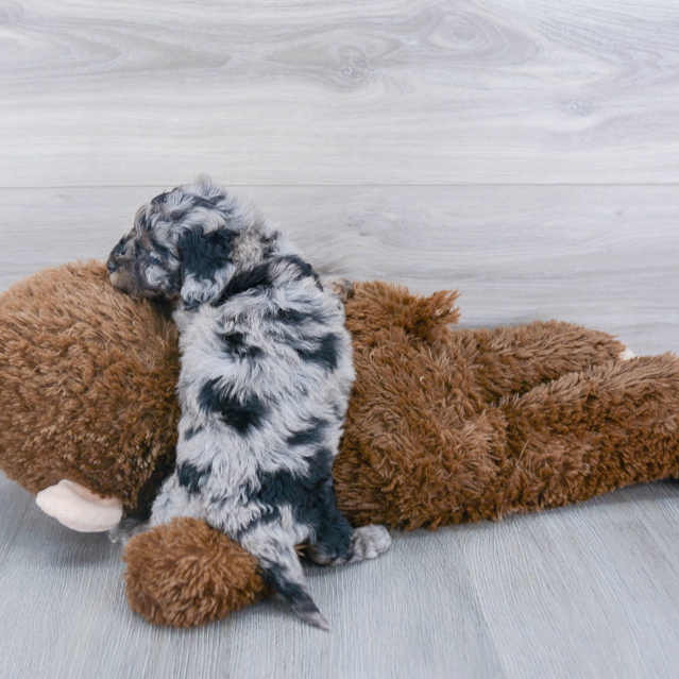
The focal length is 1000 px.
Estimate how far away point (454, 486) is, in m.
0.79
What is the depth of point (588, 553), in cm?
77.6
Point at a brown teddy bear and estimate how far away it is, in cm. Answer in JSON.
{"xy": [393, 440], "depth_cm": 78.3}
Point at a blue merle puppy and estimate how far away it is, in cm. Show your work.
Location: (250, 382)
Edges: (192, 184), (320, 627)
Span in the image = √((320 − 192)² + (627 − 184)²) = 461 px
Real span ≈ 34.1 cm
Distance = focal length × real span / span in the image = 1000 × 34.1 / 461 = 74.0 cm
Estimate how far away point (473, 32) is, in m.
0.87
